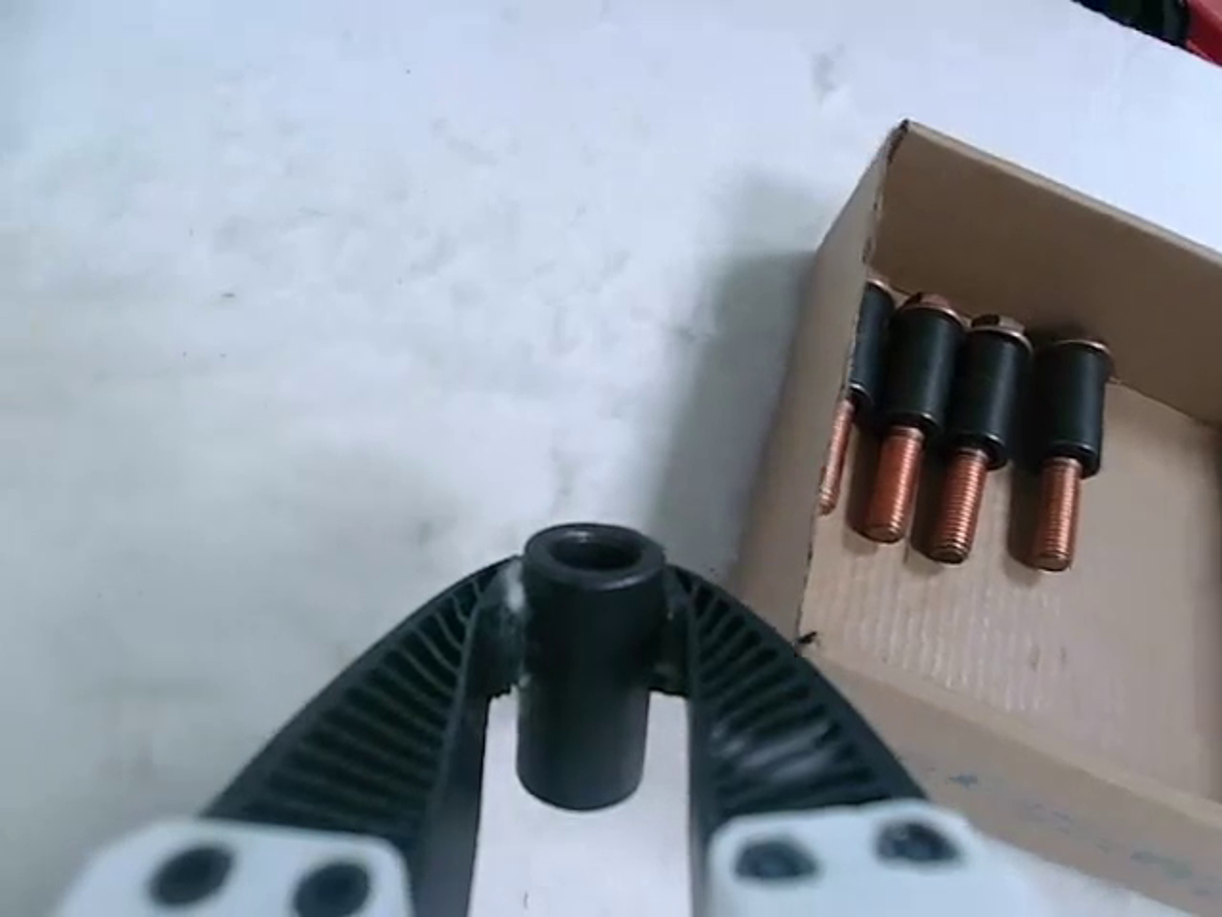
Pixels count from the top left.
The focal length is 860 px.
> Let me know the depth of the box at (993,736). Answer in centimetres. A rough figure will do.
16 centimetres
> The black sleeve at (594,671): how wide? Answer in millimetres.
19 millimetres
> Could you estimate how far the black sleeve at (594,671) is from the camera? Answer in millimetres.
122 millimetres
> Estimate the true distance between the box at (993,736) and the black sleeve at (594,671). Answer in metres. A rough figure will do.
0.08 metres
